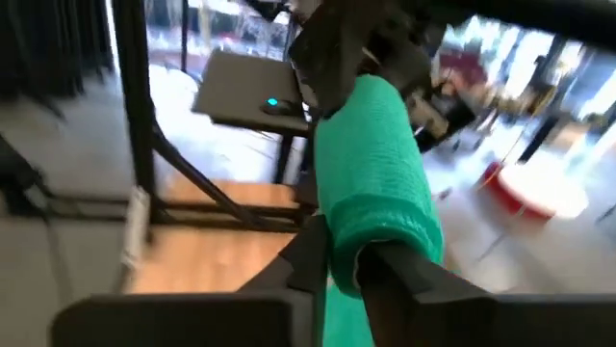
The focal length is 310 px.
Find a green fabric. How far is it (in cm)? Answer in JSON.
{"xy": [375, 199], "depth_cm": 9.0}
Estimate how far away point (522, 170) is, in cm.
169.1
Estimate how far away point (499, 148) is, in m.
3.479
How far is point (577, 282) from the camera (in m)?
2.035
